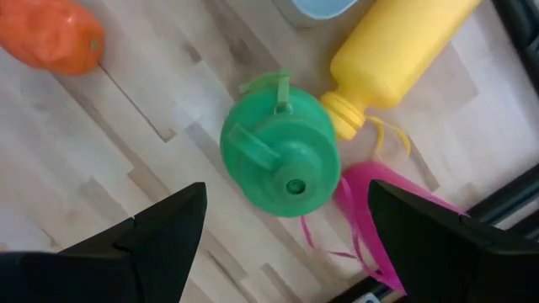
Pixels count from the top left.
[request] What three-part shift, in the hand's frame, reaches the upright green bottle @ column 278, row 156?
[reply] Getting the fingertips onto the upright green bottle @ column 278, row 156 requires moving 7 mm left, 15 mm up and 7 mm forward.
